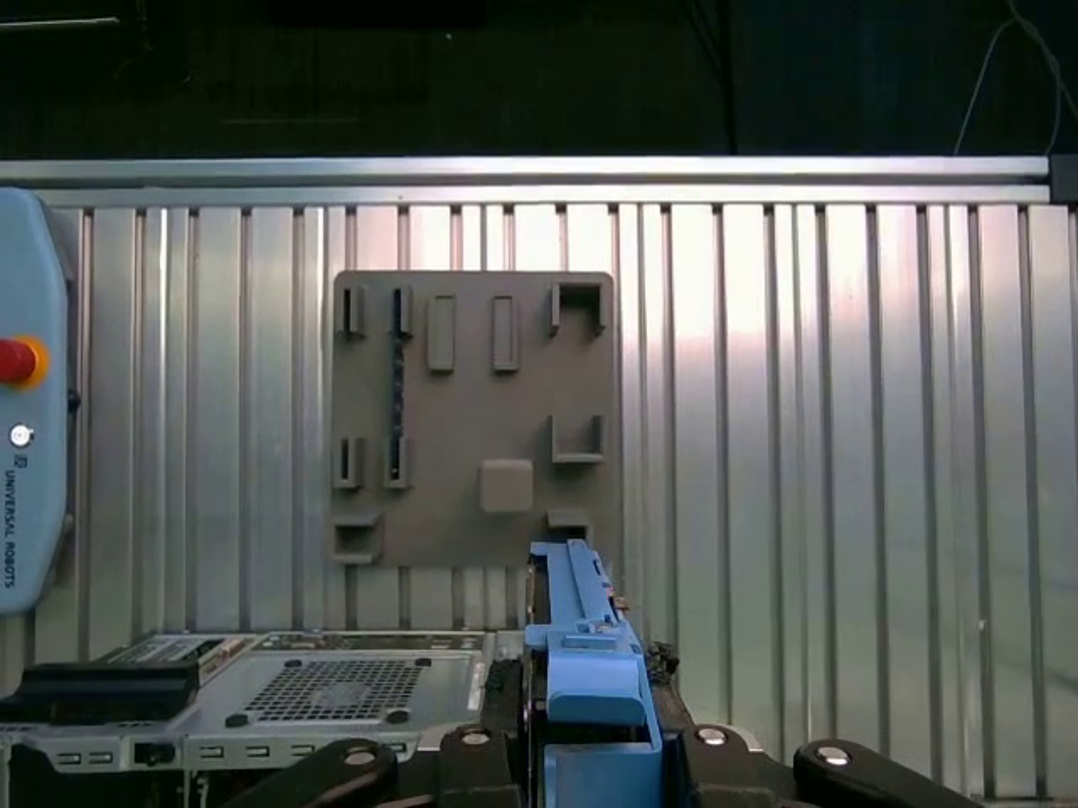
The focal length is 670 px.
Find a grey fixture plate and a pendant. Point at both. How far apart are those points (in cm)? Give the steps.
Grey fixture plate: pixel (472, 421), depth ≈ 48.9 cm
Pendant: pixel (27, 457), depth ≈ 44.8 cm
Offset across the image ≈ 30.0 cm
Depth offset = 48.9 - 44.8 = 4.1 cm
Straight-line distance = sqrt(offset across the image^2 + depth offset^2) = sqrt(30.0^2 + 4.1^2) = 30.3 cm
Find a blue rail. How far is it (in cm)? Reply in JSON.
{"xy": [581, 648], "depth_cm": 14.4}
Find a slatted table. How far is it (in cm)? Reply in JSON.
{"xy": [843, 421], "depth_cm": 50.2}
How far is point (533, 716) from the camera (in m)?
0.131
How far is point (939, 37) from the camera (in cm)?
134.8
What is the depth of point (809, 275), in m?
0.506
